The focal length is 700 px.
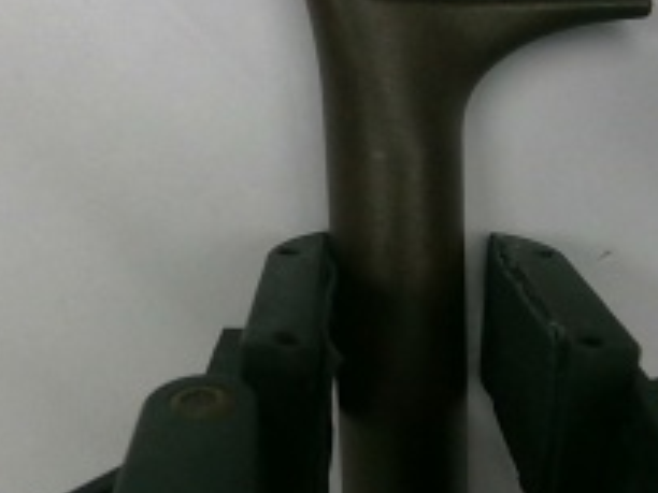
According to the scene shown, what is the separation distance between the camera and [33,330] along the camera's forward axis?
11.6 centimetres

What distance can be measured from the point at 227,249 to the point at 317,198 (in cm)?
1.6

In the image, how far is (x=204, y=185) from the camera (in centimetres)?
10.8

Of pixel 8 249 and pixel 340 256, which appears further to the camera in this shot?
pixel 8 249

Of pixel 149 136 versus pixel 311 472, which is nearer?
pixel 311 472

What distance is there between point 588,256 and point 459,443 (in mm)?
37

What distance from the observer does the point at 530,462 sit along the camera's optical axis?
0.074 meters

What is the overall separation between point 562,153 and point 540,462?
0.050 m

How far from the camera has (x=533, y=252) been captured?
0.284 ft

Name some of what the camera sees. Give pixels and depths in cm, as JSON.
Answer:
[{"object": "dark comb", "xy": [401, 165], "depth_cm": 8.1}]

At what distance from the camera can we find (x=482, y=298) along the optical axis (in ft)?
0.309

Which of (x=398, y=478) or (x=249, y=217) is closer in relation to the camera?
(x=398, y=478)

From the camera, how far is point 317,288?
3.11 inches

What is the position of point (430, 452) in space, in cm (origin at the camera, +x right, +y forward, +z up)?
(1.3, 8.7, -2.6)

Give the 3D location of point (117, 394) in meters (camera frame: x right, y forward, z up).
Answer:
(-0.035, 0.117, -0.025)

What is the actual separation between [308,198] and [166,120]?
0.024 meters

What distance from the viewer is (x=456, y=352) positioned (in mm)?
86

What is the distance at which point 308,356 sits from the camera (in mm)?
69
